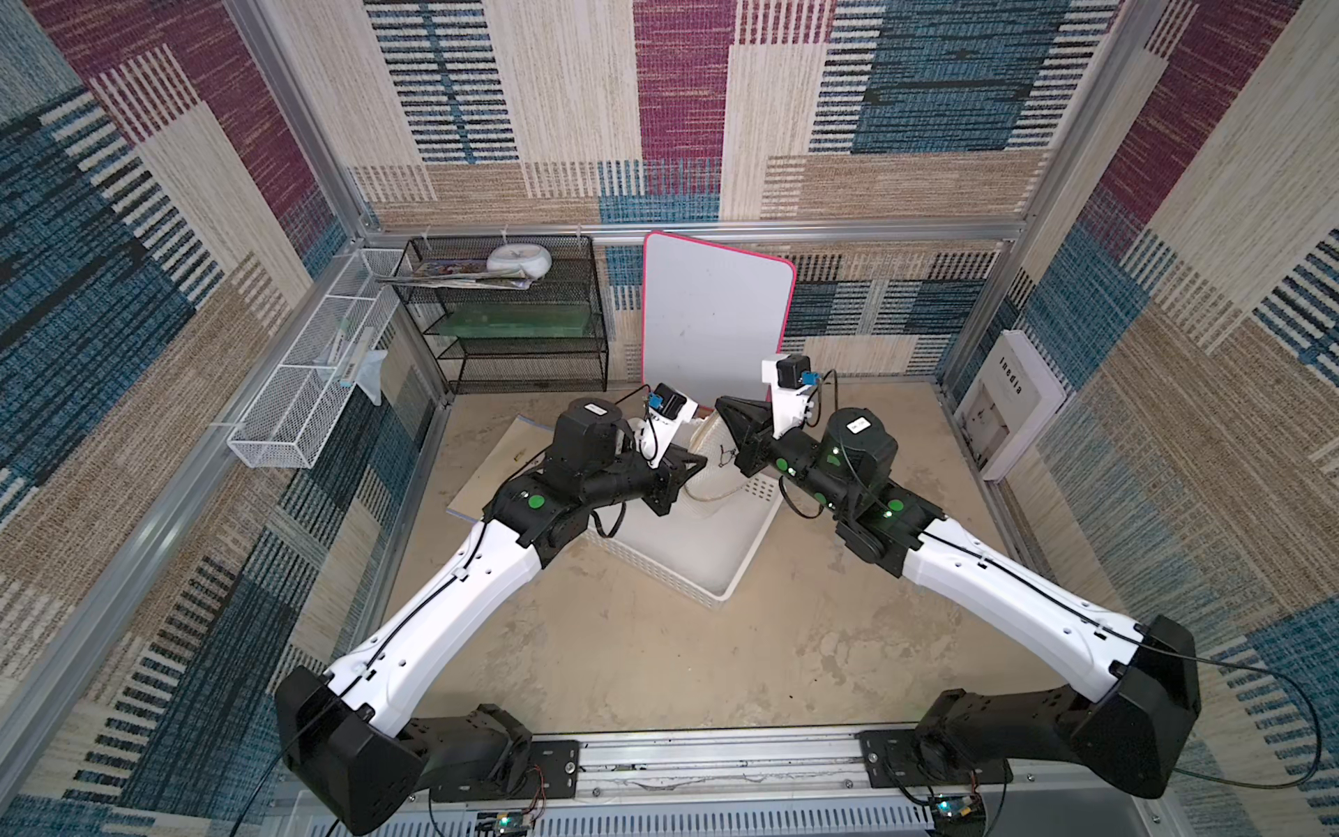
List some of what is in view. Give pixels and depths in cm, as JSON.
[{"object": "black mesh shelf rack", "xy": [496, 319], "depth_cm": 100.9}, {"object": "green board in shelf", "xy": [462, 321], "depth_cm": 100.5}]
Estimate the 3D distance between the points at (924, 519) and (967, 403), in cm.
70.7
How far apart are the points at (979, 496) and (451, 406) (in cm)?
114.4
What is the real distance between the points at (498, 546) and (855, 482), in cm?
35.7
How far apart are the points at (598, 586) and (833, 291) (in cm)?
74.6
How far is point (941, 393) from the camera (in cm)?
123.2
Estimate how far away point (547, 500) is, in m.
0.518
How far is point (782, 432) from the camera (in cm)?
60.8
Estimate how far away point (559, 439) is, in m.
0.536
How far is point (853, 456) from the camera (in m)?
0.517
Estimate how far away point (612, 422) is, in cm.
54.0
